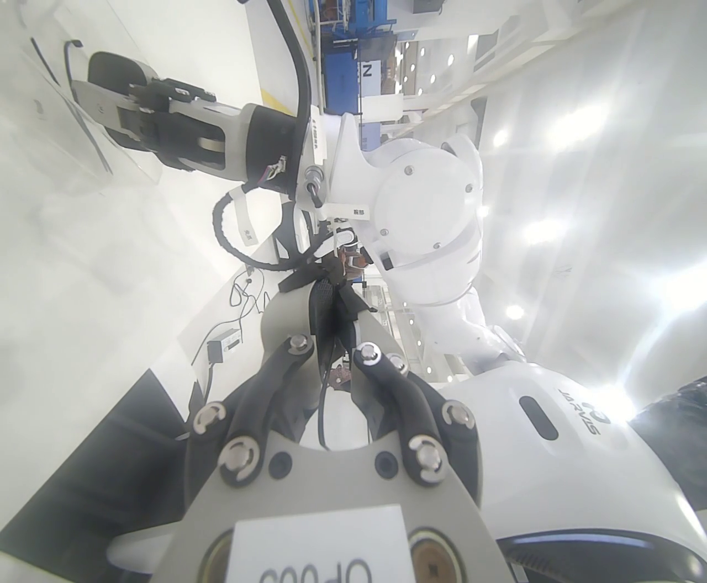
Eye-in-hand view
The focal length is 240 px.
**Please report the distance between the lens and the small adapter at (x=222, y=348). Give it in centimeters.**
about 141.7 cm

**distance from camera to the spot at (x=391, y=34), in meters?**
about 4.029 m

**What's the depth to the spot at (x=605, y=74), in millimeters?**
about 3372 mm

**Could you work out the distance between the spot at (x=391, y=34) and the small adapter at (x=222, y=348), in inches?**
about 213.8 in

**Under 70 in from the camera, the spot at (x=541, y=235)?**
no

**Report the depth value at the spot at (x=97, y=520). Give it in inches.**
about 18.0 in

